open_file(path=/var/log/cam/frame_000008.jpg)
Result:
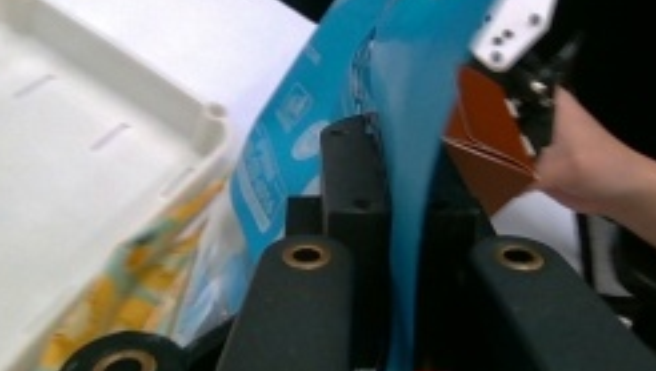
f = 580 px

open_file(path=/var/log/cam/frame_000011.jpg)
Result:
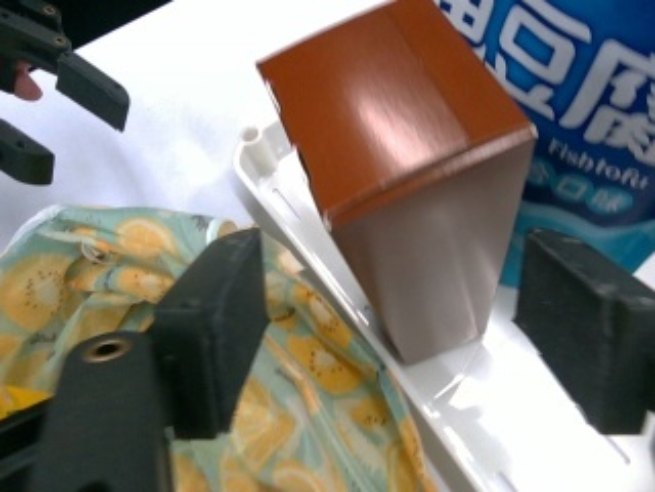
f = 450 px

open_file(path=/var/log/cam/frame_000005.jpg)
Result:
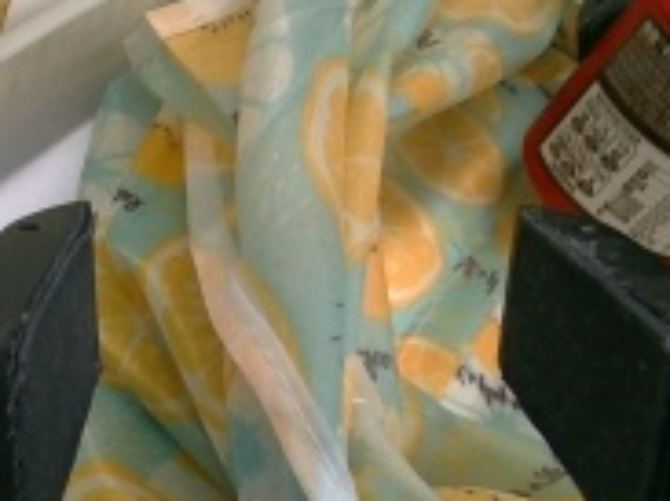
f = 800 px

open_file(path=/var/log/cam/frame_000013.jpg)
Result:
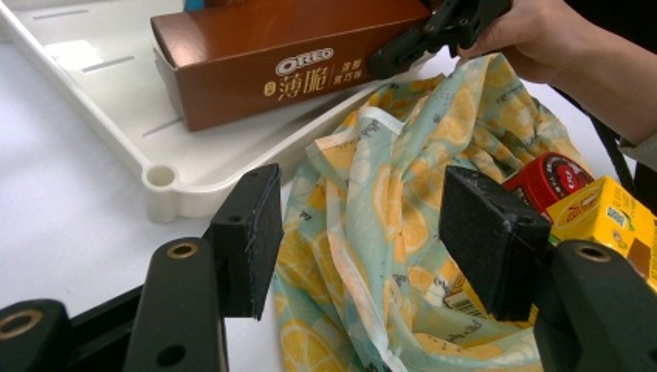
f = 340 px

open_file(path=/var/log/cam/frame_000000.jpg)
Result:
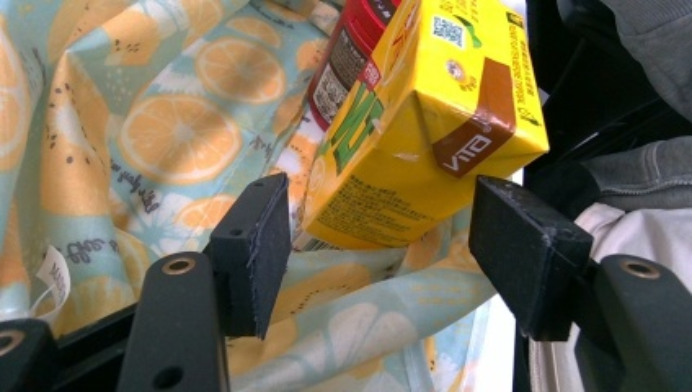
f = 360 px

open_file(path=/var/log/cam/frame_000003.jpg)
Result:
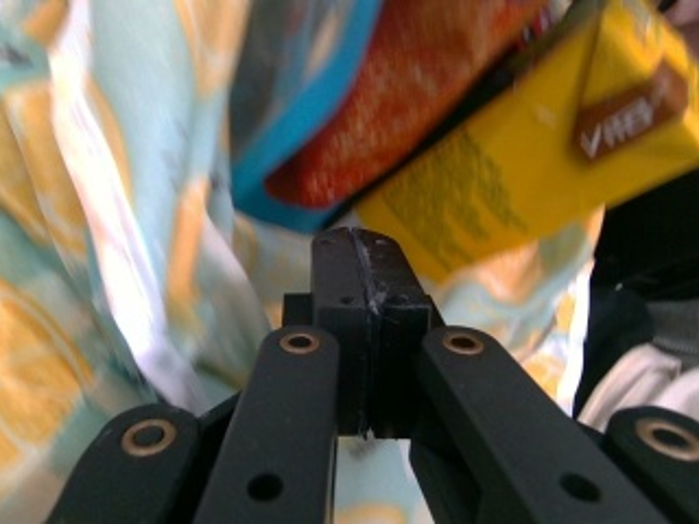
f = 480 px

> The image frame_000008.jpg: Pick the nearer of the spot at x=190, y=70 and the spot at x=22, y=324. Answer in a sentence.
Between the spot at x=22, y=324 and the spot at x=190, y=70, the nearer to the camera turns out to be the spot at x=22, y=324.
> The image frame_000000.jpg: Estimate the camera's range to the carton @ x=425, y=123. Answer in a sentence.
The camera sees the carton @ x=425, y=123 at a depth of 9.9 centimetres.
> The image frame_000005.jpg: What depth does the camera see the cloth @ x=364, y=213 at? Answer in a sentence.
Looking through the camera, the cloth @ x=364, y=213 is about 14.3 centimetres away.
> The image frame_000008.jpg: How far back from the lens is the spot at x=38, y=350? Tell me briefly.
The spot at x=38, y=350 is at a depth of 25.4 centimetres.
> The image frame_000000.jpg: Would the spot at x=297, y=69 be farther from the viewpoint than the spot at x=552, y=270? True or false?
True.
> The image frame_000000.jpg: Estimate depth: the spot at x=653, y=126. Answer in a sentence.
From the look of it, the spot at x=653, y=126 is 39.0 centimetres from the camera.
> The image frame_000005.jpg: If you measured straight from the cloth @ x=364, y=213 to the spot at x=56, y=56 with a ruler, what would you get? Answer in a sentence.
The distance of the cloth @ x=364, y=213 from the spot at x=56, y=56 is about 8.8 centimetres.
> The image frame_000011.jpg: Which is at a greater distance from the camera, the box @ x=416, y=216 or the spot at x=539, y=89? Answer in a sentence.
Given the box @ x=416, y=216 and the spot at x=539, y=89, the farther one from the lens is the spot at x=539, y=89.
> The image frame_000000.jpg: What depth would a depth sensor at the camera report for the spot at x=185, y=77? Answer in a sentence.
Seen from the camera, the spot at x=185, y=77 lies at a depth of 18.4 centimetres.
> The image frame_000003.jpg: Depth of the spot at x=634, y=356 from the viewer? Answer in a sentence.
The distance between the lens and the spot at x=634, y=356 is 34.7 centimetres.
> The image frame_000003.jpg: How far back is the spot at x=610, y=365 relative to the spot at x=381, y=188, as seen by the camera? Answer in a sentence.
Behind the spot at x=381, y=188, at a greater camera distance, sits the spot at x=610, y=365, by 18.7 centimetres.
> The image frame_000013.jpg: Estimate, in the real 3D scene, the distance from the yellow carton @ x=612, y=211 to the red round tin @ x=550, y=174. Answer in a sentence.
Going straight from the yellow carton @ x=612, y=211 to the red round tin @ x=550, y=174 covers 6.7 centimetres.
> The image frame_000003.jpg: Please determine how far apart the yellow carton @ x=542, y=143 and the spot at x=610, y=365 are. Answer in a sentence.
The estimated distance from the spot at x=610, y=365 to the yellow carton @ x=542, y=143 is 27.3 centimetres.
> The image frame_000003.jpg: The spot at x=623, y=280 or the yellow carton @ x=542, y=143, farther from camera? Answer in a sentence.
Out of the spot at x=623, y=280 and the yellow carton @ x=542, y=143, the one further from the camera is the spot at x=623, y=280.
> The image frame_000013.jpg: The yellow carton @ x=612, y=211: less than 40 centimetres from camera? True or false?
True.
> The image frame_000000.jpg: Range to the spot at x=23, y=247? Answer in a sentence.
The spot at x=23, y=247 lies at roughly 8.7 centimetres from the camera.
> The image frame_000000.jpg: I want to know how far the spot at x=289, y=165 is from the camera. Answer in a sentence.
The camera is separated from the spot at x=289, y=165 by 18.2 centimetres.
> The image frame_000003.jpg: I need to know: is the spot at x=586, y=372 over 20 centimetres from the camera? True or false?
True.
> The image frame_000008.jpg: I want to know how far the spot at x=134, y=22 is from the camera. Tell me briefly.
The spot at x=134, y=22 sits 47.1 centimetres from the camera.
